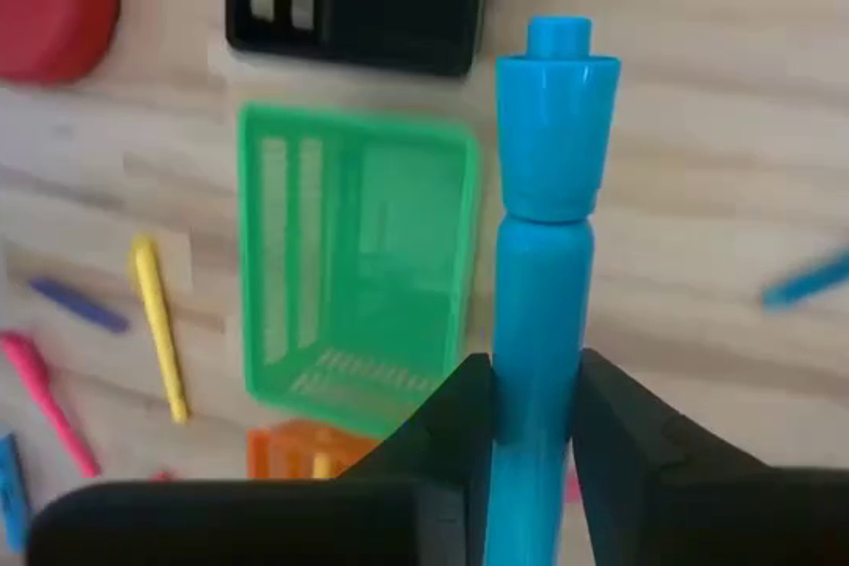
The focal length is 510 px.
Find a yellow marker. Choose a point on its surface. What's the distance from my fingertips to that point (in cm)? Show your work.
Where the fingertips would meet: at (529, 374), depth ≈ 10.9 cm
Yellow marker: at (143, 249), depth ≈ 33.3 cm
Ahead = object depth - fingertip depth = 33.3 - 10.9 = 22.4 cm
Right of the fingertips ≈ -23.1 cm
Down from the fingertips ≈ -4.3 cm
Total distance = sqrt(ahead^2 + right^2 + down^2) = sqrt(22.4^2 + (-23.1)^2 + (-4.3)^2) = 32.5 cm
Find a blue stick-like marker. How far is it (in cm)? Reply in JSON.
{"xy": [77, 304], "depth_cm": 37.2}
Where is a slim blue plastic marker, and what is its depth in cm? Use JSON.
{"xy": [555, 80], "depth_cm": 7.2}
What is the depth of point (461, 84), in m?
0.251
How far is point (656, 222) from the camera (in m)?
0.244
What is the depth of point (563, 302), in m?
0.085
